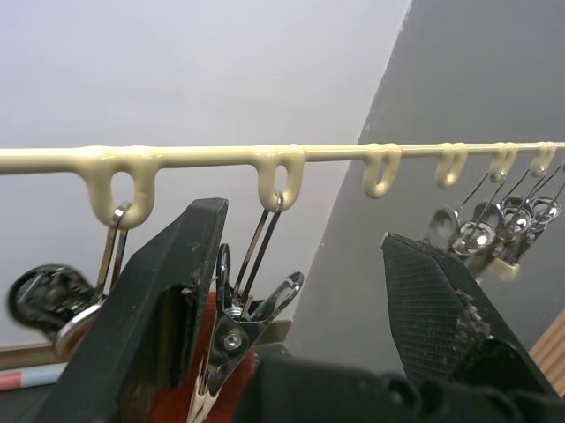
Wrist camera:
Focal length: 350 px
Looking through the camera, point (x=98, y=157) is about 0.092 m away.
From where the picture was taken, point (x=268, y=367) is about 0.053 m away.
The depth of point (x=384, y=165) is 0.149 m.
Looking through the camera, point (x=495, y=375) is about 0.062 m away.
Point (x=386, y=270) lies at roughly 0.104 m from the camera.
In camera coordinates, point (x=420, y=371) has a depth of 0.075 m.
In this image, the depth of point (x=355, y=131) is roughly 0.909 m.
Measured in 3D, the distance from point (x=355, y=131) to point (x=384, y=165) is 0.798 m.
